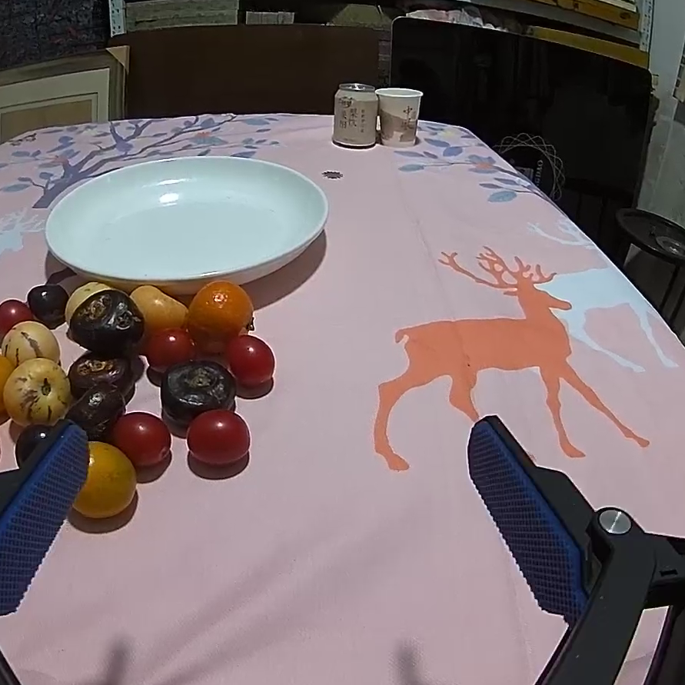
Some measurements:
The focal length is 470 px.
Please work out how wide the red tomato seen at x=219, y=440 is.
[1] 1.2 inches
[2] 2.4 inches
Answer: [1]
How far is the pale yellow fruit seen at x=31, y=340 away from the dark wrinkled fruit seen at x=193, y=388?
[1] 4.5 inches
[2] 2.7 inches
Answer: [1]
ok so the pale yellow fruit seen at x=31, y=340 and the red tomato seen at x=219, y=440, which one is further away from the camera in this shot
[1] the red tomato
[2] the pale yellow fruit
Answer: [2]
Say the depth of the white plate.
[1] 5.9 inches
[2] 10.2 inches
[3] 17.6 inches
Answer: [3]
